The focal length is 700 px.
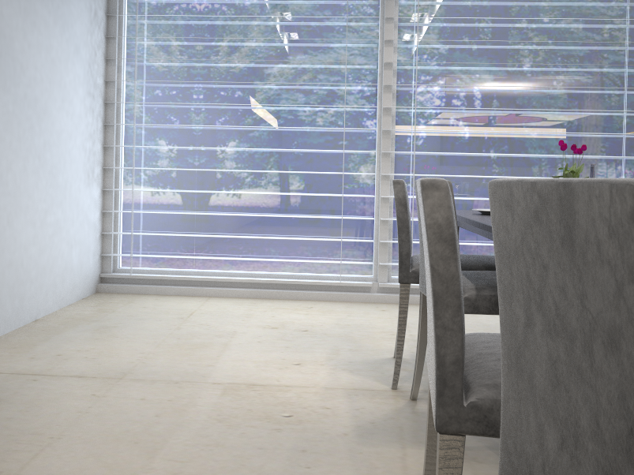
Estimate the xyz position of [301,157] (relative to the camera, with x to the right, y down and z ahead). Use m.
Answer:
(-0.10, -0.52, 4.47)

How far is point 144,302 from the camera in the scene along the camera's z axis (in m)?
4.13

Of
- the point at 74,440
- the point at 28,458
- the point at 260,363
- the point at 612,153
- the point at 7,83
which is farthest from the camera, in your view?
the point at 612,153

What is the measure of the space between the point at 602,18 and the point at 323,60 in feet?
5.77

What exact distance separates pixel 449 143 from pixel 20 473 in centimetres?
331

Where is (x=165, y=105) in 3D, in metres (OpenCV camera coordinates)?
(-0.99, -0.86, 4.48)

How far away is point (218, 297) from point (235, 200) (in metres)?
0.63

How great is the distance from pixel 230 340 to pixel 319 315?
2.56 feet

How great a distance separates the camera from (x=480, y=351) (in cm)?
126

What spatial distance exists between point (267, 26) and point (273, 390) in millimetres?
2682

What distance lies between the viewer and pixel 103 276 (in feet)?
14.6

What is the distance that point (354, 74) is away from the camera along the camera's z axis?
4415 mm

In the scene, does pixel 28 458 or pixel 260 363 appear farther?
pixel 260 363

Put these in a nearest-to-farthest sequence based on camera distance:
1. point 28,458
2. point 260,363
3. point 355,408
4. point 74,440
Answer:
point 28,458
point 74,440
point 355,408
point 260,363

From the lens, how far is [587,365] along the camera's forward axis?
2.05 ft

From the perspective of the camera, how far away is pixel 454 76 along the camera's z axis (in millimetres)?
4390

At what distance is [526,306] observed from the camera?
0.77 metres

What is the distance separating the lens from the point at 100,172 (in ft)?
14.4

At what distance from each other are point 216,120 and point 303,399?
8.20 feet

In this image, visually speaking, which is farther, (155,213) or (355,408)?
(155,213)

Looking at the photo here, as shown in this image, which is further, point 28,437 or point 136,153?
point 136,153

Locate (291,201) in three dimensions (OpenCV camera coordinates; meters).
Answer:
(-0.16, -0.23, 4.50)

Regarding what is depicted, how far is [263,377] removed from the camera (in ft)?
8.77
